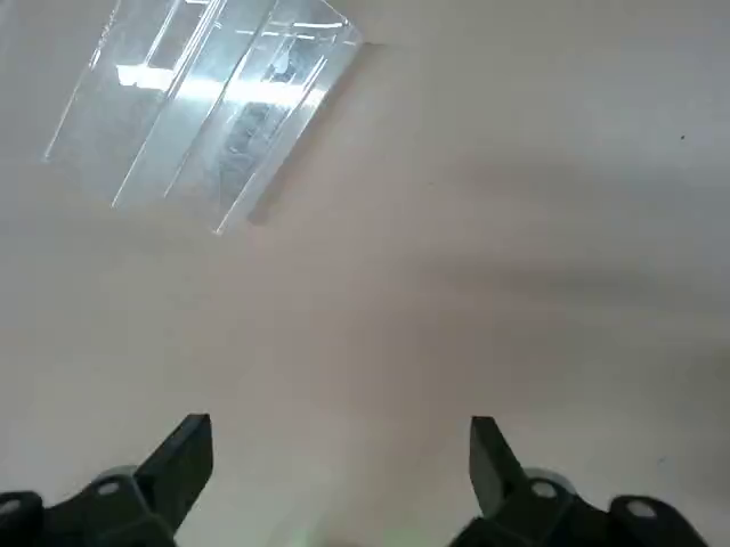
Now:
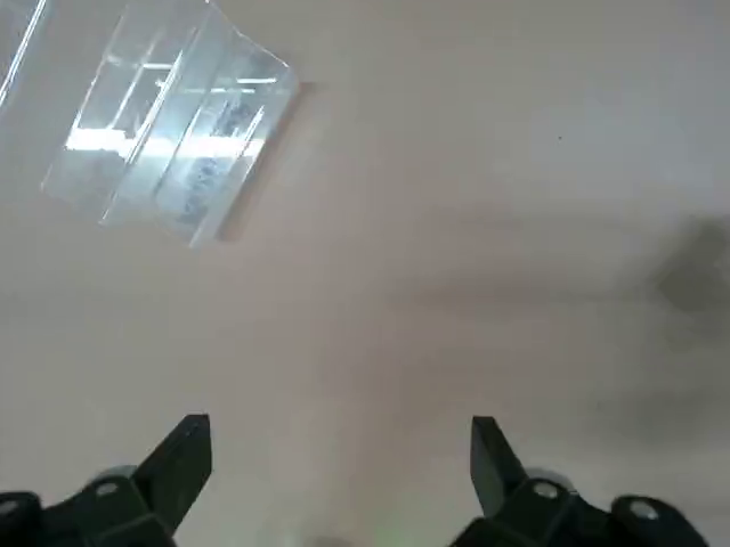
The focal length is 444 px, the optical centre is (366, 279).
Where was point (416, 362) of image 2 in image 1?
[462, 382]
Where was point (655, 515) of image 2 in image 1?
on the gripper
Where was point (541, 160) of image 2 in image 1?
[652, 163]
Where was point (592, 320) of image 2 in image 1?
[680, 361]
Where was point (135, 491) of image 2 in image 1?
on the gripper
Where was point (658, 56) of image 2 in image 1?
out of view
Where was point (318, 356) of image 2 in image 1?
[352, 361]
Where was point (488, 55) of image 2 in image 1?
[607, 21]
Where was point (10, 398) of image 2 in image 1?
[31, 362]
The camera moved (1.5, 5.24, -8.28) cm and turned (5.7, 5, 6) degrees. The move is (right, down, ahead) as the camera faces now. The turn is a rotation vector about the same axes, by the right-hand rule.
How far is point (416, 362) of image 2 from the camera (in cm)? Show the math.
Same point in image 1: (462, 382)
Lens distortion: small
With the camera's turn undone = (462, 382) rotated by (-5.7, -5, -6) degrees = (437, 419)
Disparity in y = 419 − 362 = 57 px
Pixels from centre = 419 − 279 = 140 px
Depth = (focal length × move down − pixels from centre × move ahead) ÷ disparity = (444 × 5.24 − 140 × (-8.28)) ÷ 57 = (2326.56 − (-1159.2)) ÷ 57 = 3485.76 ÷ 57 = 61.2 cm
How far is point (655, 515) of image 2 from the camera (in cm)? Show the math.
Same point in image 1: it moves with the camera, so can't triangulate
Estimated depth ≈ 8.7 cm
